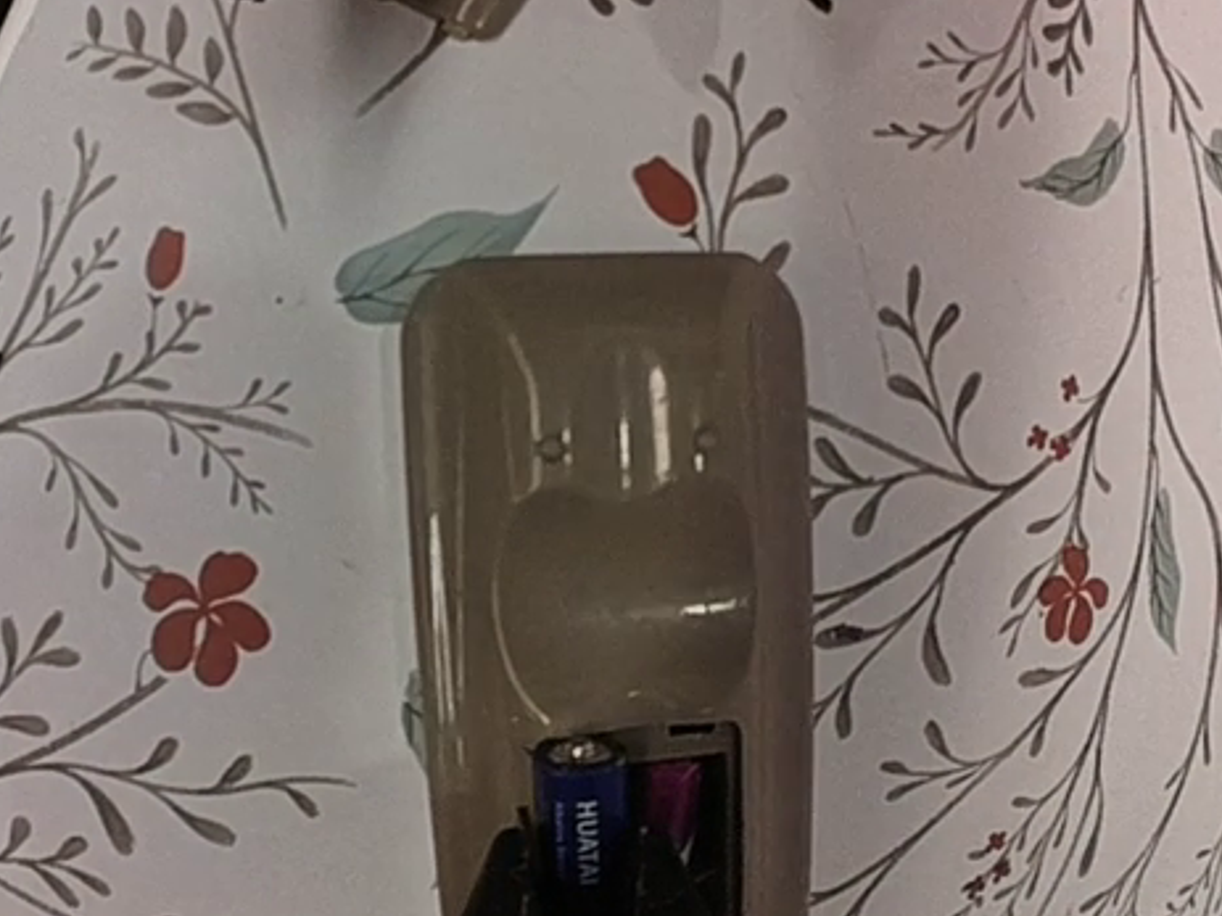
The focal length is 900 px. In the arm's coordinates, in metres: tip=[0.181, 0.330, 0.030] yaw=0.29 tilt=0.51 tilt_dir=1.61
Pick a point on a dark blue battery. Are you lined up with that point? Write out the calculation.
Dark blue battery: at (581, 774)
Where the gripper would land: (583, 861)
Offset right in the image ≈ -0.001 m
Offset up in the image ≈ 0.014 m
Image right, in the arm's axes = (cos(yaw), sin(yaw)) = (cos(0.29), sin(0.29)) = (0.958, 0.286)
Image up, in the arm's axes = (-sin(yaw), cos(yaw)) = (-0.286, 0.958)
Move = offset right * image right + offset up * image up = -0.001 * (0.958, 0.286) + 0.014 * (-0.286, 0.958) = (-0.005, 0.013) m
New position = tip + move = (0.181, 0.330) + (-0.005, 0.013) = (0.176, 0.343) m
Length of the move = sqrt((-0.005)^2 + 0.013^2) = 0.014 m
Lined up (within 0.02 m)? 0.014 < 0.02, so yes
